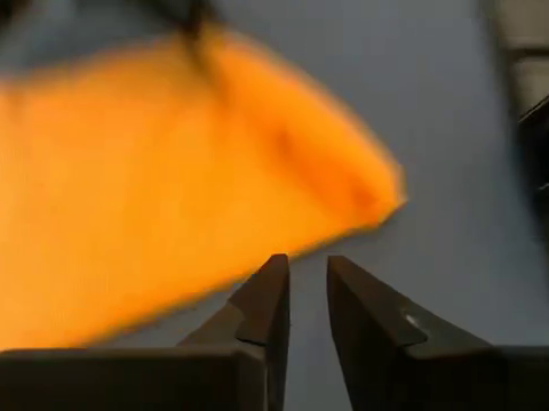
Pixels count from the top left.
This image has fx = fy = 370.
pre-approach end effector alignment for the cloth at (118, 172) (inches; positive means right and down) = [-3, 0]
distance camera to the cloth (inches) = 7
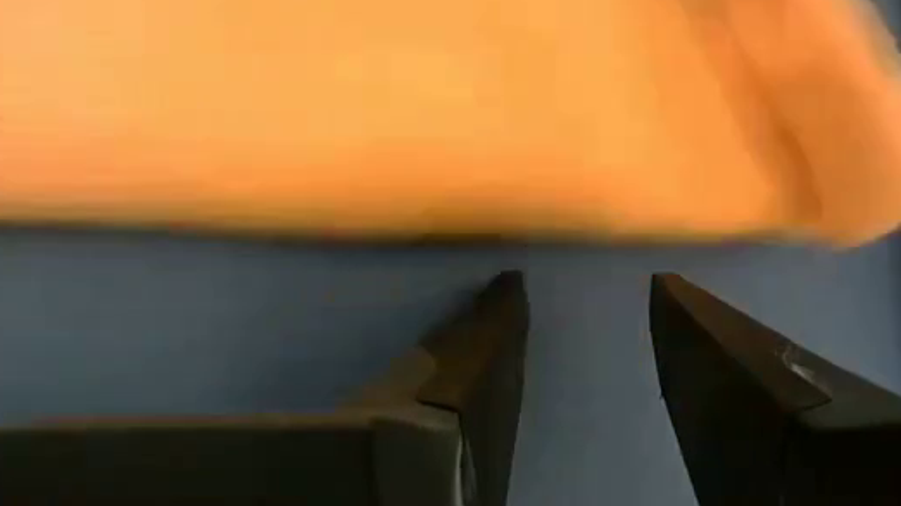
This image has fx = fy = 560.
distance camera to the cloth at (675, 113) (inches) = 5
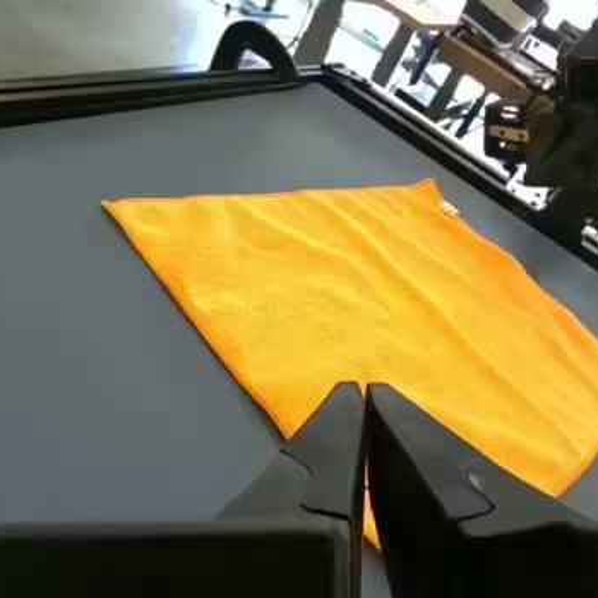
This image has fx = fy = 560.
distance camera to the cloth at (338, 285) (inches) = 15
